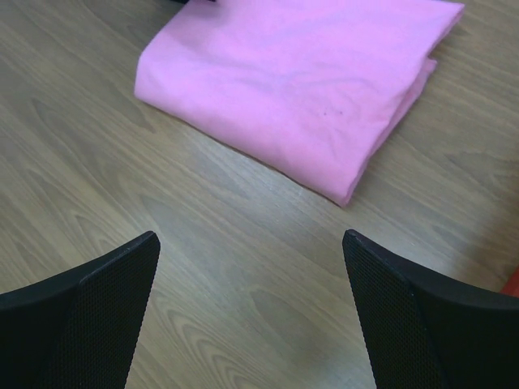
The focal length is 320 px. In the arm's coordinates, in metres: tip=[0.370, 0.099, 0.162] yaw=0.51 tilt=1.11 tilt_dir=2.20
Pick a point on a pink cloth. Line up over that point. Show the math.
Pink cloth: pixel (303, 84)
Going straight down, the gripper lands at: (293, 252)
Offset right in the picture ≈ 0.018 m
Offset up in the picture ≈ 0.148 m
Picture right, in the arm's axes = (cos(yaw), sin(yaw)) = (cos(0.51), sin(0.51)) = (0.873, 0.488)
Picture up, in the arm's axes = (-sin(yaw), cos(yaw)) = (-0.488, 0.873)
Move = offset right * picture right + offset up * picture up = 0.018 * (0.873, 0.488) + 0.148 * (-0.488, 0.873) = (-0.057, 0.138) m
Goal = tip + move = (0.370, 0.099) + (-0.057, 0.138) = (0.313, 0.237) m
Length of the move = sqrt((-0.057)^2 + 0.138^2) = 0.149 m
Lined up before the move (within 0.02 m)? 0.149 >= 0.02, so no
